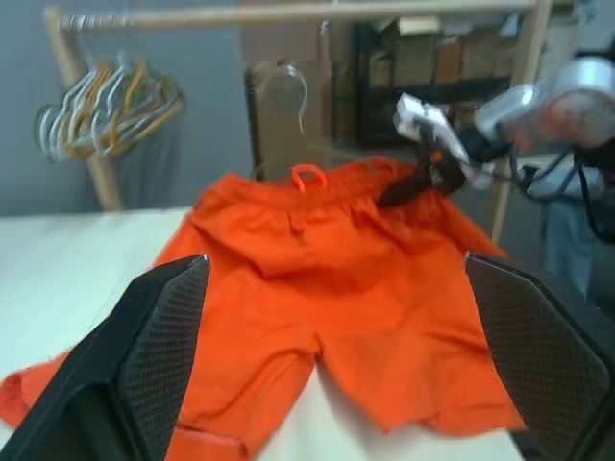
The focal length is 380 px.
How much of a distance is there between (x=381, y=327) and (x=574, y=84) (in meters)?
0.289

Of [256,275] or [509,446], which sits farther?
[256,275]

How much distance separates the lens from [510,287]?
8.3 centimetres

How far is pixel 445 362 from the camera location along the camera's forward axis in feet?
1.055

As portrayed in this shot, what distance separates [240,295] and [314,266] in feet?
0.273

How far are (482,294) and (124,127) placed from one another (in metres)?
0.648

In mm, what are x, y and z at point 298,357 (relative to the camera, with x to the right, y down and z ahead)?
(-9, 109, 331)

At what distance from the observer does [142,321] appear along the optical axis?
0.066 meters

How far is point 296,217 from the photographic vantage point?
44.7 centimetres

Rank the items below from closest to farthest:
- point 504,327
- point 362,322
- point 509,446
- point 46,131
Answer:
point 504,327 → point 509,446 → point 362,322 → point 46,131

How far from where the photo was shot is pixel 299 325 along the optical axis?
0.369 m

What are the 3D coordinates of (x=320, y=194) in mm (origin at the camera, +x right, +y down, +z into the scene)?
(15, -46, 458)

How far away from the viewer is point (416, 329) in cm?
35.9

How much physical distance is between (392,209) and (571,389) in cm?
39.5

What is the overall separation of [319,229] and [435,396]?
0.707 ft

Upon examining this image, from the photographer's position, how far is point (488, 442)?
0.863 ft

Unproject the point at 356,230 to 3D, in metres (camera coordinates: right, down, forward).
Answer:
(0.056, -0.003, 0.446)

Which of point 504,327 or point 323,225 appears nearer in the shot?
point 504,327

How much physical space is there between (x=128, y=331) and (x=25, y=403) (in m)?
0.331

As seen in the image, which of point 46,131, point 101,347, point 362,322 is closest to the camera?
point 101,347

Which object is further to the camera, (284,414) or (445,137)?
(445,137)

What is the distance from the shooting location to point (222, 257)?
43.0 centimetres

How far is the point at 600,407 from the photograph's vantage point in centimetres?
6.0
